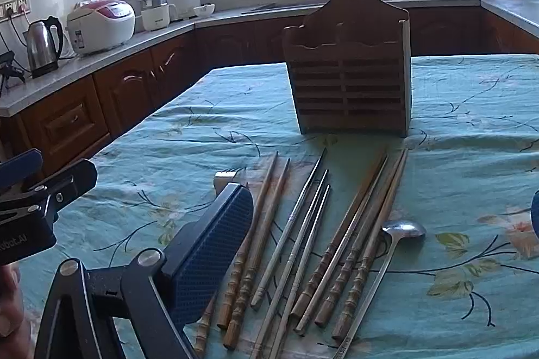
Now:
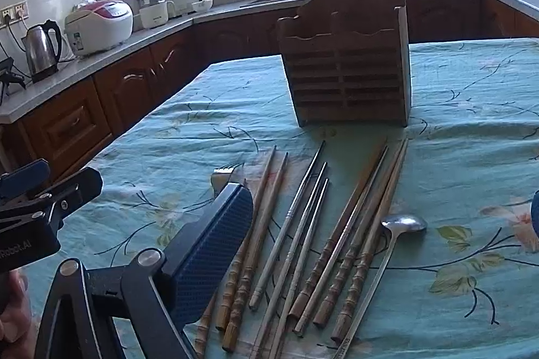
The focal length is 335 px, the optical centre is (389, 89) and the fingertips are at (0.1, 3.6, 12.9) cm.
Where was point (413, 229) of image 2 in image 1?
[412, 235]
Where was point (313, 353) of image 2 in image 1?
[313, 352]
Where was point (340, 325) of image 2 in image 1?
[341, 325]
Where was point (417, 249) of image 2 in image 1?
[416, 253]
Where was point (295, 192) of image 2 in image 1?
[297, 197]
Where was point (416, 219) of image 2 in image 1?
[415, 225]
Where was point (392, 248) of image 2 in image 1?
[392, 252]
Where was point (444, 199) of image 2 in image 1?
[442, 207]
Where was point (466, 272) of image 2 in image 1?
[463, 276]
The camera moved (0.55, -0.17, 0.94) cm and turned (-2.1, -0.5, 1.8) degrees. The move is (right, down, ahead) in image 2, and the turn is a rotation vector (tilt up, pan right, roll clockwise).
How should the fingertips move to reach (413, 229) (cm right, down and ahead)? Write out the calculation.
Match in image 1: (412, 235)
Lens distortion: small
With the camera's turn undone = (412, 235) rotated by (2.1, 0.5, -1.8) degrees = (419, 220)
Disparity in y = 220 - 229 = -9 px, too small to triangulate
Depth by eye ~ 22.1 cm
Right of the camera ~ 1.7 cm
Down from the camera ~ 9.9 cm
From the fingertips = (right, down, depth) - fingertips = (1.7, 9.9, 22.1) - (0.1, 3.6, 12.9) = (1.6, 6.3, 9.2) cm
Between the fingers? no
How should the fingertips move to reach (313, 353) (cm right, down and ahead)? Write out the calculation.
Match in image 1: (313, 352)
Lens distortion: too large to triangulate
Depth by eye ~ 13.6 cm
Right of the camera ~ -4.1 cm
Down from the camera ~ 14.4 cm
From the fingertips = (right, down, depth) - fingertips = (-4.1, 14.4, 13.6) - (0.1, 3.6, 12.9) = (-4.2, 10.8, 0.7) cm
Between the fingers? no
